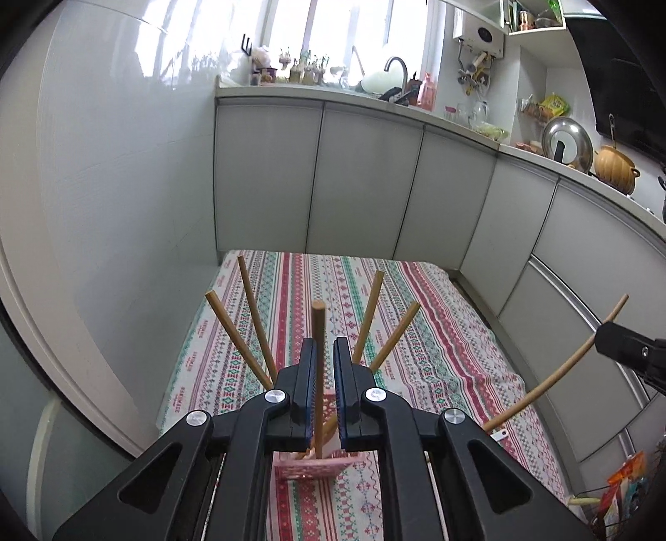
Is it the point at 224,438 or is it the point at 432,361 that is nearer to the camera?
the point at 224,438

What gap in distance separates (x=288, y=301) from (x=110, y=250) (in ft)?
1.22

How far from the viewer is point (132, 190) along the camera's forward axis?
39.2 cm

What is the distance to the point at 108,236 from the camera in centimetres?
33.6

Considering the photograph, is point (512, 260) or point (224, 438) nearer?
point (224, 438)

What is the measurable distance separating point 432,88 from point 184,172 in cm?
148.3

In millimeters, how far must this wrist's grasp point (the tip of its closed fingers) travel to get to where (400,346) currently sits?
341

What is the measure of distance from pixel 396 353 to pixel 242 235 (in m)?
0.85

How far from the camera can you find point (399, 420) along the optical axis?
64mm

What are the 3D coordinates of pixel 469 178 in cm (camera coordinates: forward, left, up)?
(95.1, -64.6, 46.1)

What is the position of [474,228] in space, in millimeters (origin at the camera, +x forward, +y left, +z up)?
(1096, -738, 263)

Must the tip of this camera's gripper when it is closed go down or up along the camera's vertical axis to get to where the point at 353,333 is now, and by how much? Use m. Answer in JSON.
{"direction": "down", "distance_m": 0.059}

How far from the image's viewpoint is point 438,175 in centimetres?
94.3

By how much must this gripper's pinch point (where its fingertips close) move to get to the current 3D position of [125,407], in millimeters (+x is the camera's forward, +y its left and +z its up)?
(104, 270, -136)

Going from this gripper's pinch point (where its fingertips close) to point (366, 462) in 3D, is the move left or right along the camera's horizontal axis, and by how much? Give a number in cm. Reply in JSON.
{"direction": "right", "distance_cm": 5.1}

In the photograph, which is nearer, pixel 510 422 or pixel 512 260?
pixel 510 422

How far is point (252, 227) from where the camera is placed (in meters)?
1.02

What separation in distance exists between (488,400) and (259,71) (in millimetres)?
1649

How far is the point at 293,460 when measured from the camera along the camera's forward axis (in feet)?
0.56

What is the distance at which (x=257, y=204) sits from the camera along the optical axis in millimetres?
966

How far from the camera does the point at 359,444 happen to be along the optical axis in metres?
0.06

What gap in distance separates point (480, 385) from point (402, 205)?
0.82 m

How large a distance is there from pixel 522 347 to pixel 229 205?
130.7 cm

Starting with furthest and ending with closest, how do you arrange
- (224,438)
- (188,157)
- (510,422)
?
(188,157)
(510,422)
(224,438)

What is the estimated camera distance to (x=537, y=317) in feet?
2.29

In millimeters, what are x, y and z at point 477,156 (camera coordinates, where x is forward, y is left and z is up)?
(890, -671, 554)

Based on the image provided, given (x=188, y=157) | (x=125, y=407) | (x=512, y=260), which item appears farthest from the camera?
(x=512, y=260)
